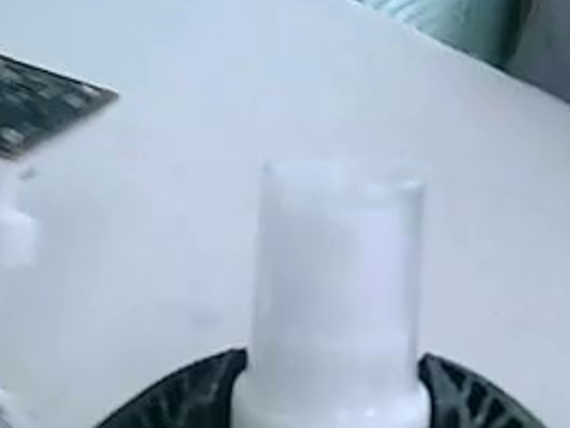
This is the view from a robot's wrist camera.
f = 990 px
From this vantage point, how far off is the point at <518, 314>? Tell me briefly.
It's 378 mm away.
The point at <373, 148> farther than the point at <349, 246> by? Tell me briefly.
Roughly 342 mm farther from the camera.
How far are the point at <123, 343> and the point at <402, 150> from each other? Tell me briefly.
Just about 161 mm.
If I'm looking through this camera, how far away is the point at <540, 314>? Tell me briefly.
I'd estimate 378 mm.
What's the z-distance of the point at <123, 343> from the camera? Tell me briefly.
Estimated at 367 mm.
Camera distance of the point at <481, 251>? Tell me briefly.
Looks like 404 mm.
